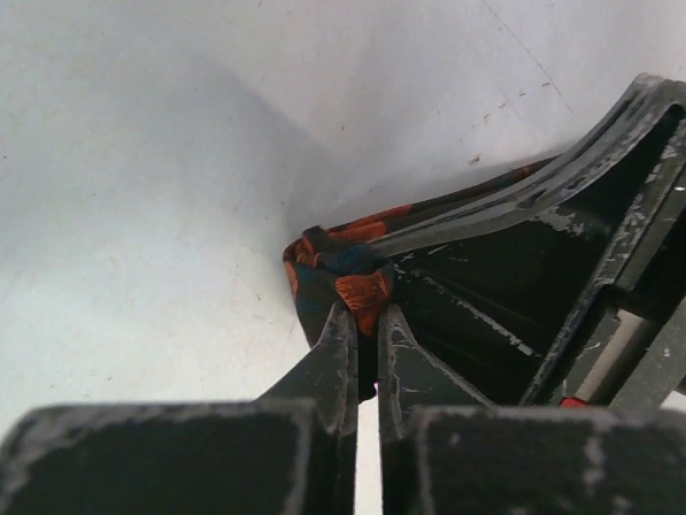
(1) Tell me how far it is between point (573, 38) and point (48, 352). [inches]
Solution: 10.8 in
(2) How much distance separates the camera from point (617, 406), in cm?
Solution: 11.8 cm
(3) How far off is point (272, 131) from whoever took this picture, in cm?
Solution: 17.9 cm
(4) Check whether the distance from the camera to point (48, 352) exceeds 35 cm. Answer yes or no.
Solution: no
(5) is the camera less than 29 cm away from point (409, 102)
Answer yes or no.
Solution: yes
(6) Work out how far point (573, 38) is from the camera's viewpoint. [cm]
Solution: 25.3 cm
